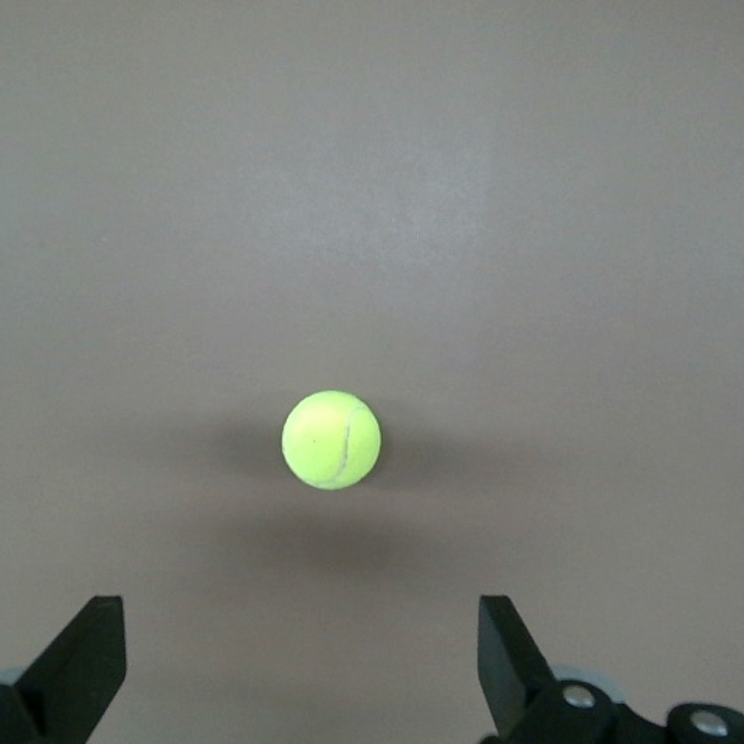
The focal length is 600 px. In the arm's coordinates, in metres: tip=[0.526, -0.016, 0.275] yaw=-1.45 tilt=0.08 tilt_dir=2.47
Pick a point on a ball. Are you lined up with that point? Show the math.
Ball: at (332, 439)
Spot straight below the gripper: (344, 426)
Gap right in the image ≈ -0.008 m
Gap up in the image ≈ -0.008 m
Image right, in the arm's axes = (cos(yaw), sin(yaw)) = (cos(-1.45), sin(-1.45)) = (0.121, -0.993)
Image up, in the arm's axes = (-sin(yaw), cos(yaw)) = (0.993, 0.121)
Move = gap right · image right + gap up · image up = -0.008 · (0.121, -0.993) + (-0.008) · (0.993, 0.121) = (-0.009, 0.007) m
Target = tip + move = (0.526, -0.016) + (-0.009, 0.007) = (0.517, -0.009) m
Distance to move = √((-0.009)² + 0.007²) = 0.011 m
Lined up (within 0.02 m)? 0.011 < 0.02, so yes
